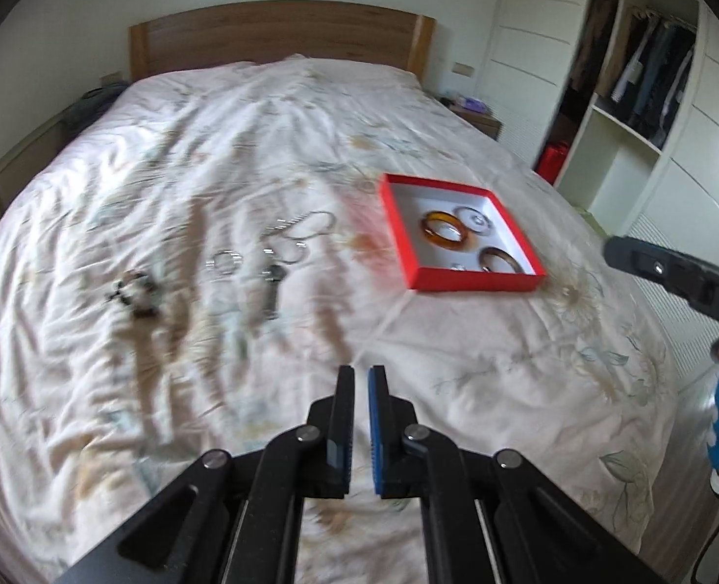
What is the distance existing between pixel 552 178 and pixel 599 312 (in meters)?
1.51

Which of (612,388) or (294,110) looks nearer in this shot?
(612,388)

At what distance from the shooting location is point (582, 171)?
1338 millimetres

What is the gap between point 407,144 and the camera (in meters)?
0.67

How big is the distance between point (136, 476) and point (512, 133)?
2181 millimetres

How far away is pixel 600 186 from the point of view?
1.44 meters

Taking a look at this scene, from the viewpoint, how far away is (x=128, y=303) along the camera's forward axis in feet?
0.84

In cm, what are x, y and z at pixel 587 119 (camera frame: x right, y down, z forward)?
(122.3, -93.3, 106.7)

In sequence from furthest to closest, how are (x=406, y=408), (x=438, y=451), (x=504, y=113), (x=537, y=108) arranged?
1. (x=504, y=113)
2. (x=537, y=108)
3. (x=406, y=408)
4. (x=438, y=451)

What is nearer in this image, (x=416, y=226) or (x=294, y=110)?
(x=416, y=226)

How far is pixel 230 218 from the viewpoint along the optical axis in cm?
39.1

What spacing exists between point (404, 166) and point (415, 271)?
330 mm

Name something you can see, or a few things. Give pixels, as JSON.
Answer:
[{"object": "open wardrobe", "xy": [630, 93]}]

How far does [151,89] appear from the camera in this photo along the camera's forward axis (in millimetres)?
905

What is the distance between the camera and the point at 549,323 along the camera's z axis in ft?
1.16

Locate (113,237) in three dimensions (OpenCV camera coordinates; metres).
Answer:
(-0.354, -0.079, 0.322)

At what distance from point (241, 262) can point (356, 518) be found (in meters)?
0.30

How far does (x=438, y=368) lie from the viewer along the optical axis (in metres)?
0.29
